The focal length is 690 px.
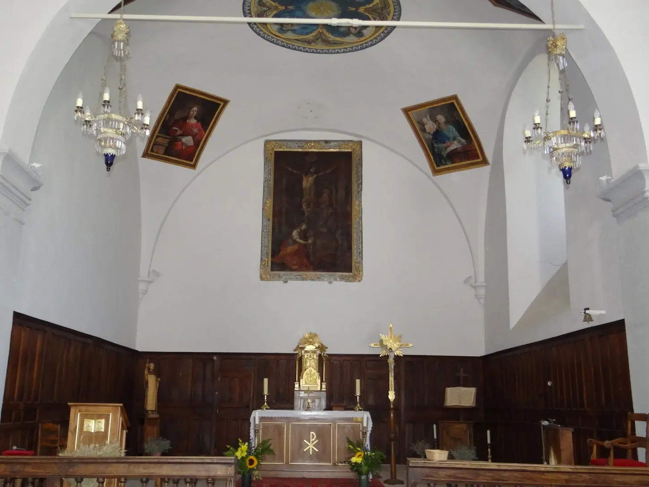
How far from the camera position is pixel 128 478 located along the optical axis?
4641 millimetres

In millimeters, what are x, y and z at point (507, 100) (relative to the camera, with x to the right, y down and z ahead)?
(2903, -2262, 11042)

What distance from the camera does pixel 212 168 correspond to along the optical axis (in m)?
13.5

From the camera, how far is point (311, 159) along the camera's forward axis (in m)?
13.7

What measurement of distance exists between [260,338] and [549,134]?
7868mm

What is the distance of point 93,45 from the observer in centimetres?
931

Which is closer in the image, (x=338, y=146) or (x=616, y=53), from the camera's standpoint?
(x=616, y=53)

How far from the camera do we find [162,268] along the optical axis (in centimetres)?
1310

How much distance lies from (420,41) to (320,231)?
434 centimetres

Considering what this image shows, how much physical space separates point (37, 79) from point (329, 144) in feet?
24.4

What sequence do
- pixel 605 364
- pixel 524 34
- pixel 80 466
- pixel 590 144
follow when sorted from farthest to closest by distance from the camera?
pixel 524 34 > pixel 605 364 > pixel 590 144 > pixel 80 466

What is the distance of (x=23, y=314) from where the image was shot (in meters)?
7.73

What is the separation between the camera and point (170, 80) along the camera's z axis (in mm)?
11169

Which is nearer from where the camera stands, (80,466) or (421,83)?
(80,466)

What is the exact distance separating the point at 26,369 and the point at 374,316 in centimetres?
669

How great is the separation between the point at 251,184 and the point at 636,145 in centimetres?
807

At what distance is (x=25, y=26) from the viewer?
22.1 ft

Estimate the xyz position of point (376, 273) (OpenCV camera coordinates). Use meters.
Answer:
(0.98, 0.56, 13.18)

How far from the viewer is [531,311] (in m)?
10.9

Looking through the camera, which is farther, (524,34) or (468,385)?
(468,385)

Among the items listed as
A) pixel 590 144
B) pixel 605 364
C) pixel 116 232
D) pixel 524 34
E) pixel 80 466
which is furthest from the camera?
pixel 116 232

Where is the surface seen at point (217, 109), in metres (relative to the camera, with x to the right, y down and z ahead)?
(-1.91, -2.39, 12.32)

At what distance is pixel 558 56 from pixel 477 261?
727cm
